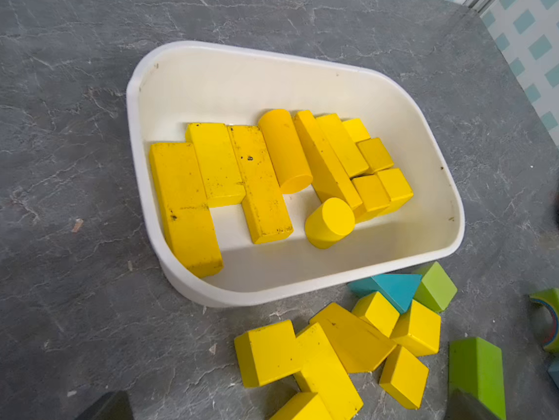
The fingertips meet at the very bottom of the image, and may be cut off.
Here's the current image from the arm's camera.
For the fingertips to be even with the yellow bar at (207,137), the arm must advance 18.7 centimeters.
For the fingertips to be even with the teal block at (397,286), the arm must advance 14.7 centimeters.
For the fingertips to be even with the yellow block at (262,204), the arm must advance 16.2 centimeters.
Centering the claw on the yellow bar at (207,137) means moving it 5.8 centimeters left and 3.2 centimeters up.
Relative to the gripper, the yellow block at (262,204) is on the left.
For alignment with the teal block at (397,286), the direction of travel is right.
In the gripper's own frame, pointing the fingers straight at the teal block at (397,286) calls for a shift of 8.8 centimeters right and 6.7 centimeters down.
